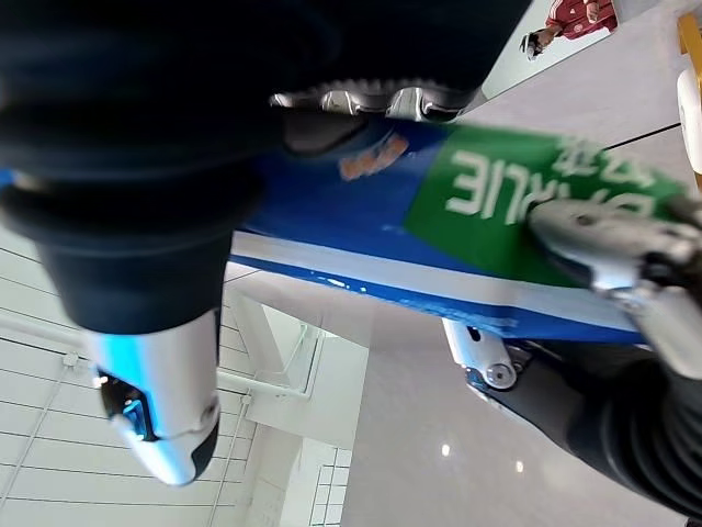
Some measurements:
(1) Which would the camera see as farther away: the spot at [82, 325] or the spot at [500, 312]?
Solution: the spot at [500, 312]
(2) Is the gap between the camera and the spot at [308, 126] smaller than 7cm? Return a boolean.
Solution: false
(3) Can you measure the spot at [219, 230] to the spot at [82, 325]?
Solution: approximately 4.8cm
